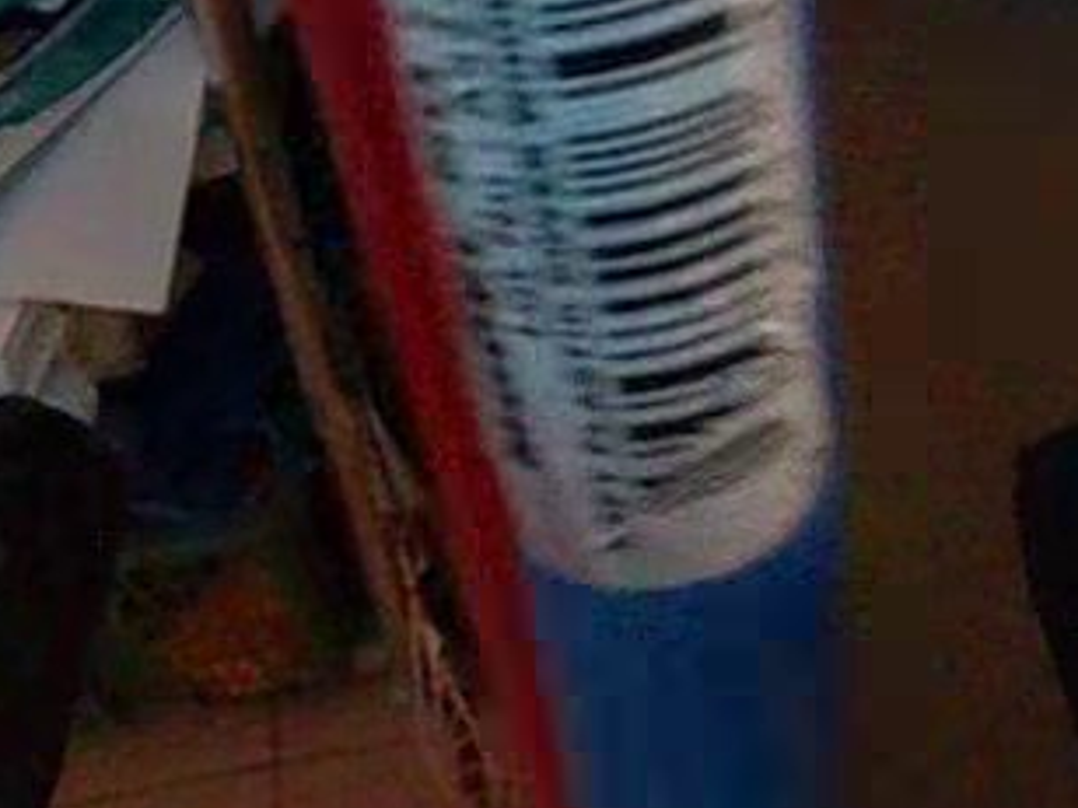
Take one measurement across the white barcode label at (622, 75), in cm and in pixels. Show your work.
True span ≈ 1.9 cm
Edge pixels: (407, 94), (797, 60)
Apparent span = sqrt((797 - 407)^2 + (94 - 60)^2) = 391 px
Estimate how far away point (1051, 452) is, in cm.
9.6
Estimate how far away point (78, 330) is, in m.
0.557
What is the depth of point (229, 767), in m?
0.876
